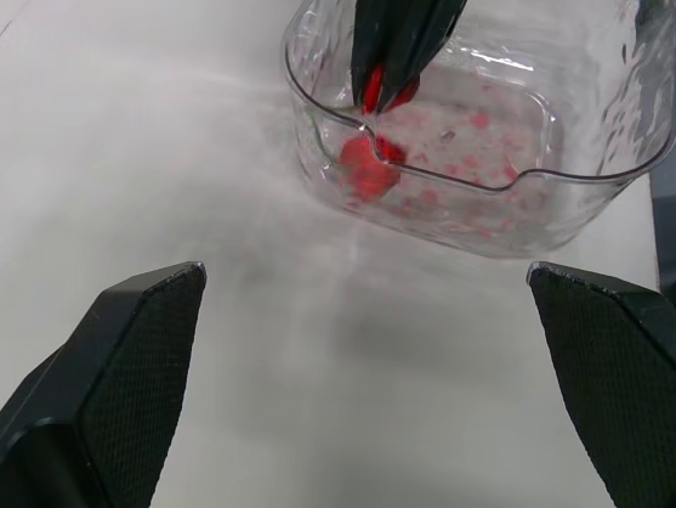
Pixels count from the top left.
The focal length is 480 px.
Point x=575, y=253 lies at roughly 232 mm from the camera.
The camera sees point x=578, y=254 at a depth of 231 mm.
Judging by eye, point x=273, y=398 is 189 mm from the camera.
Of the two, point x=194, y=123 and point x=347, y=410, the farther is point x=194, y=123.
The distance of point x=575, y=253 from point x=194, y=123 is about 206 mm.
The distance of point x=594, y=378 from point x=578, y=254 is about 169 mm.
